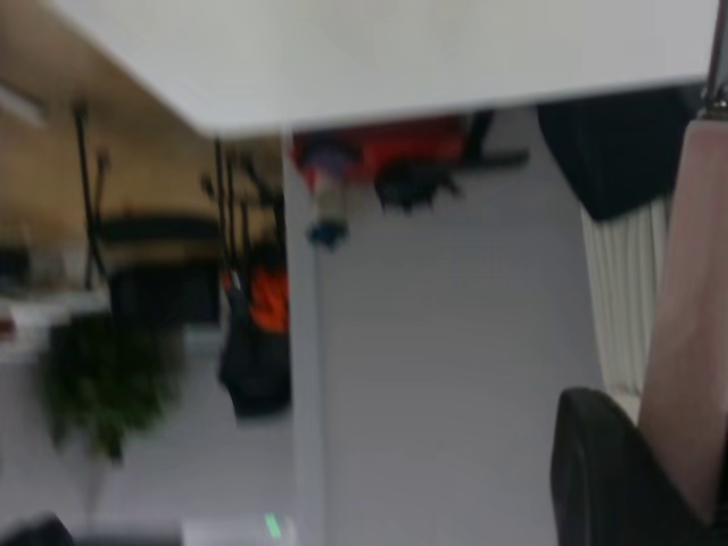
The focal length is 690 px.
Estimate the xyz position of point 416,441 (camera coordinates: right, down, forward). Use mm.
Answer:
(94, 336, 1455)

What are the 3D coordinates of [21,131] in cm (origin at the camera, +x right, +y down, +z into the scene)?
(-120.6, -51.6, 242.1)

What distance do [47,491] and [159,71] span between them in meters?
4.675

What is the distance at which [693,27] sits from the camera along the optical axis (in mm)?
551

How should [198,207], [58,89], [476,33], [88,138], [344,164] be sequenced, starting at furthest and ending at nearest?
[198,207]
[88,138]
[58,89]
[344,164]
[476,33]

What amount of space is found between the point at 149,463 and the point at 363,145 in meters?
3.593

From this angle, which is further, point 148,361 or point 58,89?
point 148,361

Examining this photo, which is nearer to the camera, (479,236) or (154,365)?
(479,236)

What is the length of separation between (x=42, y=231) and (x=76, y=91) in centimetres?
163.8

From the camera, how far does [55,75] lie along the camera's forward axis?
6.787 ft

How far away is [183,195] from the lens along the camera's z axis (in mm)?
3215

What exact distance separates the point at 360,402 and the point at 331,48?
104.4 cm

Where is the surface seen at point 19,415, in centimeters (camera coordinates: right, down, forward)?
(-212.7, 81.7, 425.8)

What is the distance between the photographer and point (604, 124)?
1.023 meters

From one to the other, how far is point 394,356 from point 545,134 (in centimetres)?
57.9

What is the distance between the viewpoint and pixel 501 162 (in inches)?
56.59

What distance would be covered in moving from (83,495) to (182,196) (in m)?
2.403

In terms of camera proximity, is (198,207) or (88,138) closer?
(88,138)

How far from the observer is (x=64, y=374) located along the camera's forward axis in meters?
4.523

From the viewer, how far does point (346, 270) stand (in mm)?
1521

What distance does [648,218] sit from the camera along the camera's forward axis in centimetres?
123.4

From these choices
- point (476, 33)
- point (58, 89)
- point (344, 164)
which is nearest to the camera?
point (476, 33)

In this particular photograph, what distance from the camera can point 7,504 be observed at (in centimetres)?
417.8
